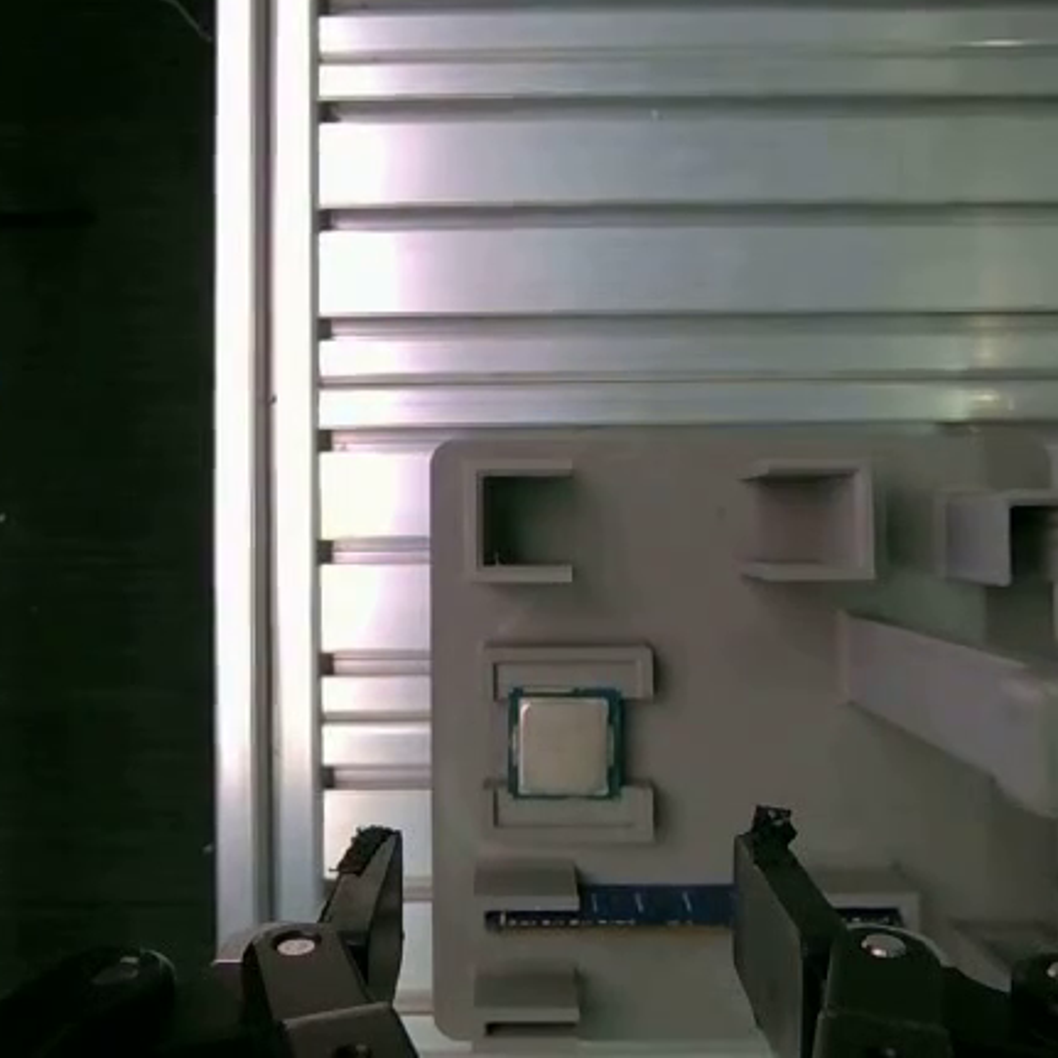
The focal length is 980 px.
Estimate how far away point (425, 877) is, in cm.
34.3
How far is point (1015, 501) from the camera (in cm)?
30.2
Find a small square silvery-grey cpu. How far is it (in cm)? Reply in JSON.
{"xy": [565, 737], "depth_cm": 32.5}
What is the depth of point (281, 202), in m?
0.353
